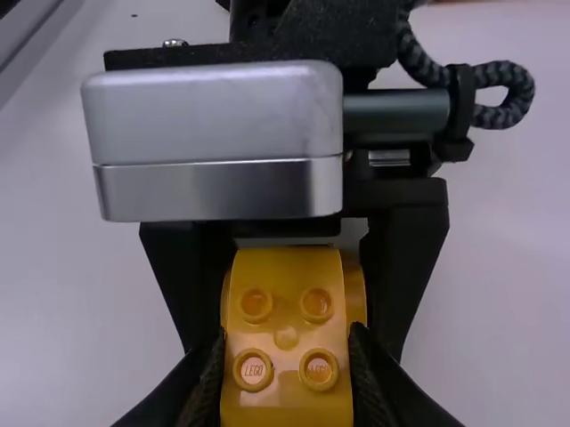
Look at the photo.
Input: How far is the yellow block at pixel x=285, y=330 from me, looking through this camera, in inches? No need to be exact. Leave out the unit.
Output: 4
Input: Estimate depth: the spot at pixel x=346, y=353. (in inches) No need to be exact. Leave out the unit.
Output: 3
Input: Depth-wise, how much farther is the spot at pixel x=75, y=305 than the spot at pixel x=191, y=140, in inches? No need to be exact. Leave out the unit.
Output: 5
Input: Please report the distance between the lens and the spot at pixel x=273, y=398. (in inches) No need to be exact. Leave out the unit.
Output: 3
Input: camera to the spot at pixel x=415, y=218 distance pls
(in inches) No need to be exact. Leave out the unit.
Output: 4
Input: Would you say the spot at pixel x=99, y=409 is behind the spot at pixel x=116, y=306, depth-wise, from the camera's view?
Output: no
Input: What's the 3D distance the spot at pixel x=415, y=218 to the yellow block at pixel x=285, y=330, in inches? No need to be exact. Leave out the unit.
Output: 2
